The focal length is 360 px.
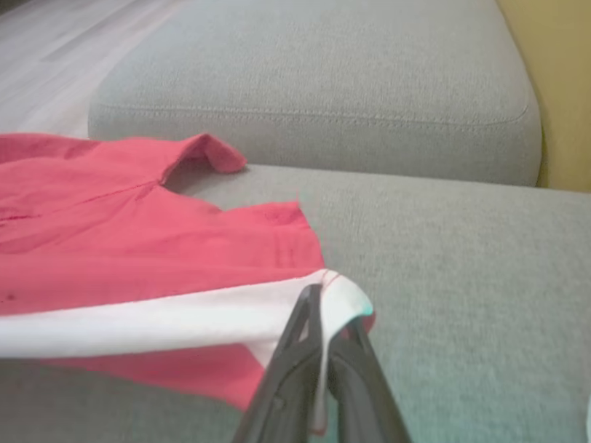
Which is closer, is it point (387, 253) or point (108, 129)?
point (387, 253)

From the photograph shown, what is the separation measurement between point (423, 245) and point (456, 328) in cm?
5.5

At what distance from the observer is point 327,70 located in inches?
16.75

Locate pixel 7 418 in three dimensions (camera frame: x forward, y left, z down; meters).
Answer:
(0.144, 0.120, 0.082)

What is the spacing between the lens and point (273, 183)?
26.0 cm

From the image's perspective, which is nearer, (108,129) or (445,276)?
(445,276)

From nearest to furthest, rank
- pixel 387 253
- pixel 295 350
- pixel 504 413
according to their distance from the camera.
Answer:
pixel 295 350, pixel 504 413, pixel 387 253

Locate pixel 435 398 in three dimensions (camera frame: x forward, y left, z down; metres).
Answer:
(0.129, -0.054, 0.069)

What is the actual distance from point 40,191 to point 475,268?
0.823ft

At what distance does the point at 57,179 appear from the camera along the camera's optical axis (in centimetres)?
23.5

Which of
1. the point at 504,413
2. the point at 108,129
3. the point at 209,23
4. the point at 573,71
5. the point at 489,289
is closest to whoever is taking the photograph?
the point at 504,413

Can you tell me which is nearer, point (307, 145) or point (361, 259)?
point (361, 259)

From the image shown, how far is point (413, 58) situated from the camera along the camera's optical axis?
1.395 ft

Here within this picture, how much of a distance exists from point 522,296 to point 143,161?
9.36 inches

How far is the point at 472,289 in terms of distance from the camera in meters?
0.167

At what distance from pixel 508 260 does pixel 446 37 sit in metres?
0.383

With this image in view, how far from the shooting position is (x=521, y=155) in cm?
37.7

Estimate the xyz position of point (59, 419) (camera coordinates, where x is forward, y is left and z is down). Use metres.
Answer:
(0.142, 0.097, 0.081)

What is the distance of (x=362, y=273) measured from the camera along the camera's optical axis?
182 millimetres

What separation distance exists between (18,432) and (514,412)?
0.645 ft

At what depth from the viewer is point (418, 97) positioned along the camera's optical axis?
15.33 inches

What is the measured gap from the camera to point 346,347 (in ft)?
0.243

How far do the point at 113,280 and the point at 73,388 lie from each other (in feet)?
0.186
